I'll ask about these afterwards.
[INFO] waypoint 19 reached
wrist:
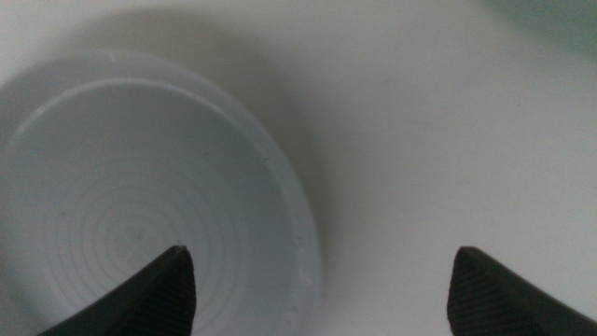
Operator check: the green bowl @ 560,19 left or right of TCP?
right
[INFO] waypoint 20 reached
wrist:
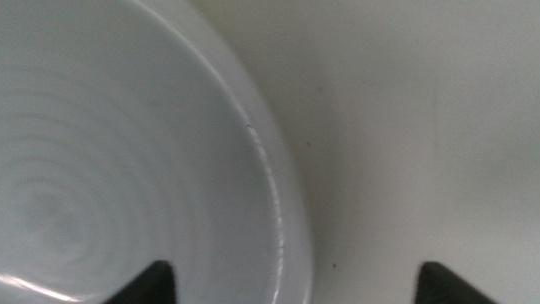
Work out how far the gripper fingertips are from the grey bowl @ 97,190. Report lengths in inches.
3.2 inches
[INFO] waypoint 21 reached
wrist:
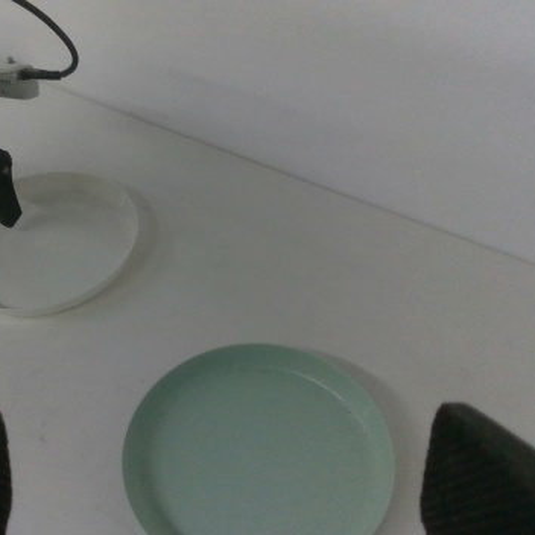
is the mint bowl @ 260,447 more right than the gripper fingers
yes
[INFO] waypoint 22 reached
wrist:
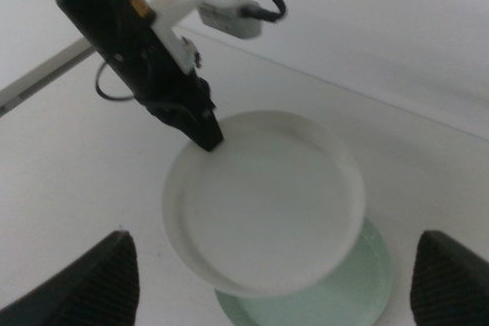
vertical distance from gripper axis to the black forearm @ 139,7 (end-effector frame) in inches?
up by 1.9 inches
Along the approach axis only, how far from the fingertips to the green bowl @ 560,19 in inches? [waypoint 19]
3.2 inches
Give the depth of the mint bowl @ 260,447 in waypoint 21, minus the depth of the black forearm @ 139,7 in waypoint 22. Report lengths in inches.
5.9 inches
